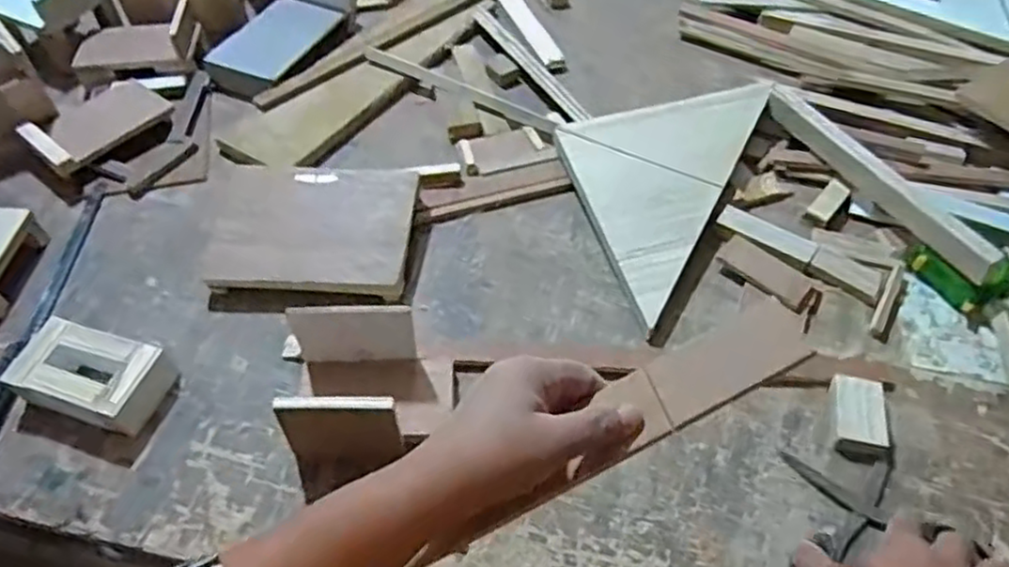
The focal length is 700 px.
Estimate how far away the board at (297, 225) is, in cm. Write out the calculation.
Endpoints: (212, 222), (410, 237)
True size: about 18.3 cm
Size in the image = sqrt((410 - 212)^2 + (237 - 222)^2) = 199 px
Distance = focal length * true size / size in the image = 700 * 18.3 / 199 = 64.4 cm
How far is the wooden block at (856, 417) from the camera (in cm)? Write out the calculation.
Endpoints: (861, 378), (861, 459)
True size: about 6.4 cm
Size in the image = 459 - 378 = 81 px
Distance = focal length * true size / size in the image = 700 * 6.4 / 81 = 55.3 cm
